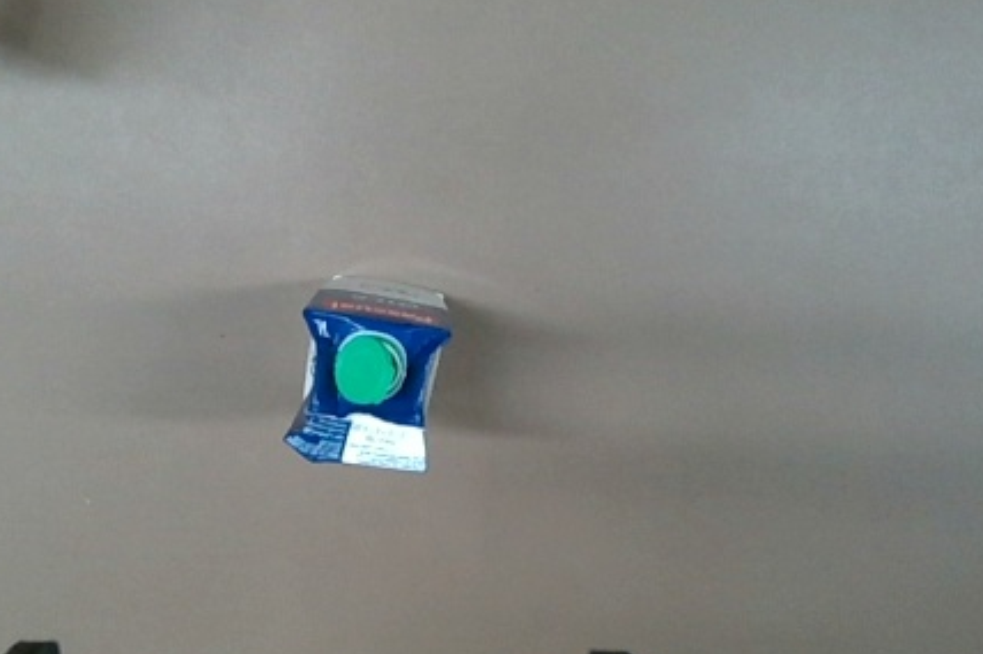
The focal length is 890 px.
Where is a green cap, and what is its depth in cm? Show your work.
Location: (370, 359)
Edges: (369, 331), (369, 405)
Span in pixels = 405 - 331 = 74 px
Real span: about 3.3 cm
Depth = focal length * real span / span in pixels = 890 * 3.3 / 74 = 39.7 cm
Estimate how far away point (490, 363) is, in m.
0.61
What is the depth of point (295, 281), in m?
0.60
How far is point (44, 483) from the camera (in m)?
0.63
